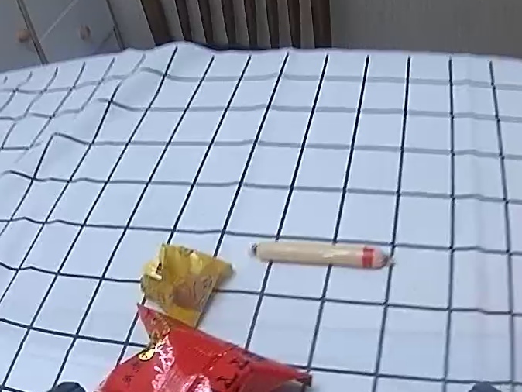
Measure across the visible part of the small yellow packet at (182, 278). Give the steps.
Physical size ≈ 4.2 cm
Edge pixels: (153, 259), (209, 296)
Size in pixels = √((209 − 153)² + (296 − 259)²) = 67 px
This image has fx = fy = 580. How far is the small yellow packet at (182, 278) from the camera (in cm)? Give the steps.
Depth = focal length × physical size / size in pixels = 580 × 4.2 / 67 = 36.4 cm
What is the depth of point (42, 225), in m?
0.43
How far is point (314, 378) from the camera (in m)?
0.32
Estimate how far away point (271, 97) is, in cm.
49.6
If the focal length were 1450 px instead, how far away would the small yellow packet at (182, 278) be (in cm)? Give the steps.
Depth = focal length × physical size / size in pixels = 1450 × 4.2 / 67 = 90.9 cm
